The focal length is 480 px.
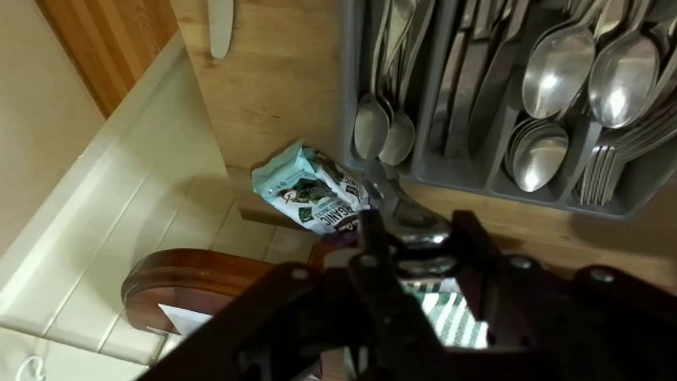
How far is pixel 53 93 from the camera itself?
176.0cm

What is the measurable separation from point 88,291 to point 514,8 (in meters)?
0.630

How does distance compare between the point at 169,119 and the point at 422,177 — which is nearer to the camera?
the point at 422,177

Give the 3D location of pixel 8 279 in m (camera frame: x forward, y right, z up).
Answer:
(0.642, -0.450, -0.121)

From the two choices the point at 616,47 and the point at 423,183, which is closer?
the point at 616,47

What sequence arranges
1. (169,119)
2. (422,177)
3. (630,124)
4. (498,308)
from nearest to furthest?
1. (498,308)
2. (630,124)
3. (422,177)
4. (169,119)

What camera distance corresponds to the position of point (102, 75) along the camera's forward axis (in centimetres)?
187.1

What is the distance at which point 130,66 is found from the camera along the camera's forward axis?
5.887ft

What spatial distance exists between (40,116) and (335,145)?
1660mm

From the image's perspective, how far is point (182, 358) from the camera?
0.089m

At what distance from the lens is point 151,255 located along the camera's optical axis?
0.510 metres

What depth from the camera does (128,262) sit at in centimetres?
68.5

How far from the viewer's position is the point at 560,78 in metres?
0.324

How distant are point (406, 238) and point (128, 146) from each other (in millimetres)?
765

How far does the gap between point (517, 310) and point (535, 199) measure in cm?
34.4

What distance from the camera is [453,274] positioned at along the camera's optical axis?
0.522 feet

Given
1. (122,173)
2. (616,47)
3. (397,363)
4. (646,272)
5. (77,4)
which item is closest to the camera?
(397,363)

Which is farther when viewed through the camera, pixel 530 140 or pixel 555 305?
pixel 530 140

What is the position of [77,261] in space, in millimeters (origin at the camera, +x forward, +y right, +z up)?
(685, -379, -102)

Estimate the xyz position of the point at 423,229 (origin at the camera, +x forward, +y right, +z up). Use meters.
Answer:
(0.164, 0.029, -0.013)

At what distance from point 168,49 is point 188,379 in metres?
0.999

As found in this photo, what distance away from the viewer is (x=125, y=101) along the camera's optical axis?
86.9 centimetres

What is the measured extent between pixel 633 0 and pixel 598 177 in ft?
0.490
